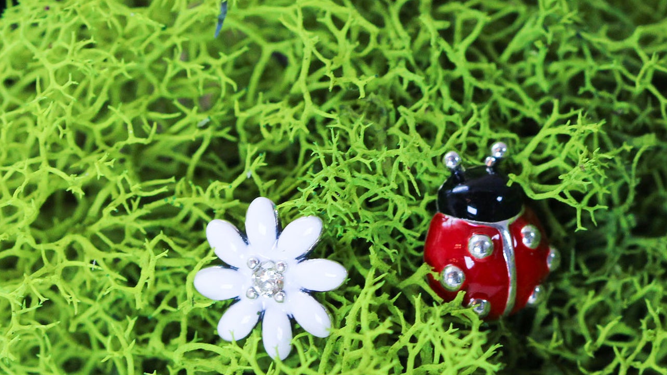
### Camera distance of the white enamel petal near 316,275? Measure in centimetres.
8.0 cm

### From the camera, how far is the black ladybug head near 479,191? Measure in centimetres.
8.2 cm

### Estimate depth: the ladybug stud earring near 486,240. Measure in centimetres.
8.1 cm

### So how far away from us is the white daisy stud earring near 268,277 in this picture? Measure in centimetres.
8.0 cm

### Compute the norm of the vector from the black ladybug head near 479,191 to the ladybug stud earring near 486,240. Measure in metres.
0.003 m

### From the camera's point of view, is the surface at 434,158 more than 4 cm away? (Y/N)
Y

